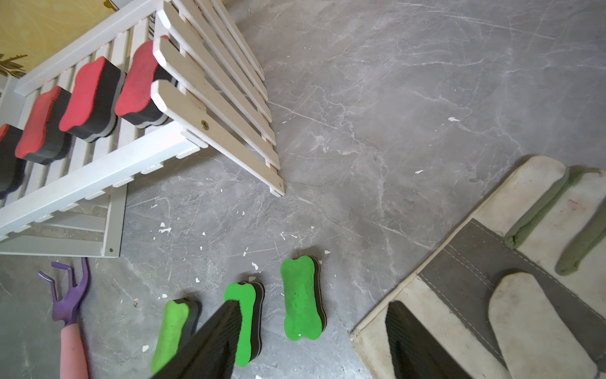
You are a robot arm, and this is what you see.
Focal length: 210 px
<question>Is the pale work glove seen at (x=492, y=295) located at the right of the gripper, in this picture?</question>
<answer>yes</answer>
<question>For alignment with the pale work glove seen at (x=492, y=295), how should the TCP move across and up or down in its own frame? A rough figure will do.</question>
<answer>right 15 centimetres and down 7 centimetres</answer>
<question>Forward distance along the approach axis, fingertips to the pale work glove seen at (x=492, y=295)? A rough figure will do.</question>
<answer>about 6 centimetres</answer>
